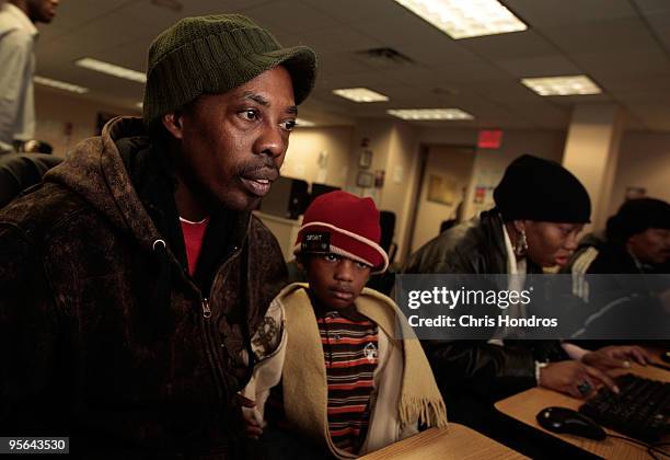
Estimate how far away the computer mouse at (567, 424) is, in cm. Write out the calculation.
Opposite edges: (536, 419), (605, 431)
Actual span ≈ 17.6 cm
Span in pixels = √((605 − 536)² + (431 − 419)²) = 70 px
Focal length ≈ 440 px
Depth = focal length × actual span / span in pixels = 440 × 17.6 / 70 = 110.6 cm
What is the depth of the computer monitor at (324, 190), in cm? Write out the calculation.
Opposite edges: (310, 199), (340, 187)
Actual span ≈ 35.2 cm
Span in pixels = √((340 − 310)² + (199 − 187)²) = 32 px
Depth = focal length × actual span / span in pixels = 440 × 35.2 / 32 = 484.0 cm
